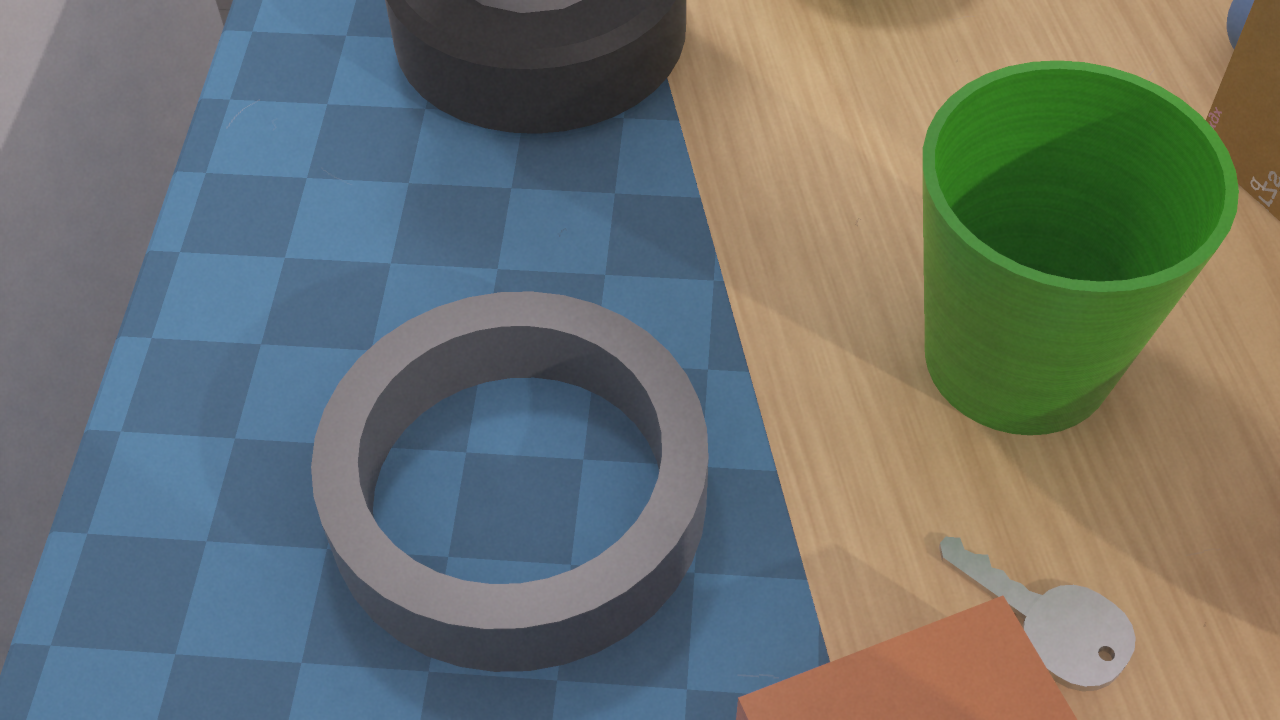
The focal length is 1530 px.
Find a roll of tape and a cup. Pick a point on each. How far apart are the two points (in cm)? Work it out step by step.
Roll of tape: at (471, 359), depth ~ 41.1 cm
Cup: at (1066, 212), depth ~ 41.2 cm
Offset in the image plane ~ 16.5 cm
Depth offset = 41.2 - 41.1 = 0.1 cm
Distance = sqrt(offset in the image plane**2 + depth offset**2) = sqrt(16.5**2 + 0.1**2) = 16.5 cm
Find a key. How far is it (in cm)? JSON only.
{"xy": [1056, 621], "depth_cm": 37.4}
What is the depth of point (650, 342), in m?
0.399
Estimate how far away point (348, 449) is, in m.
0.381
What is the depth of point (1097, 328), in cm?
35.6
